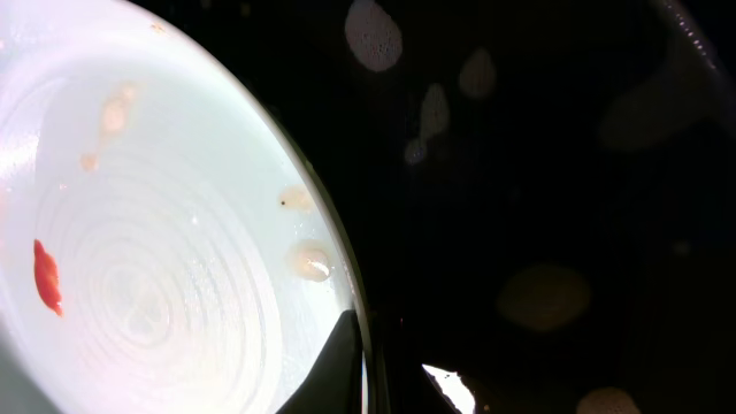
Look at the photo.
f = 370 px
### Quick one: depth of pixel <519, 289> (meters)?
Estimated at 0.088m.

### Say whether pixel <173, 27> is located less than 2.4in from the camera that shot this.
No.

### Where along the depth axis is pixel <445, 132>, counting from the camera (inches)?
Roughly 3.4in from the viewpoint.

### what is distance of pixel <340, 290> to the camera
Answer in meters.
Its depth is about 0.103m.

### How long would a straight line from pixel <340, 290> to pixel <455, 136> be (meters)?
Just about 0.051m.

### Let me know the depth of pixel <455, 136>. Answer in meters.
Roughly 0.085m.

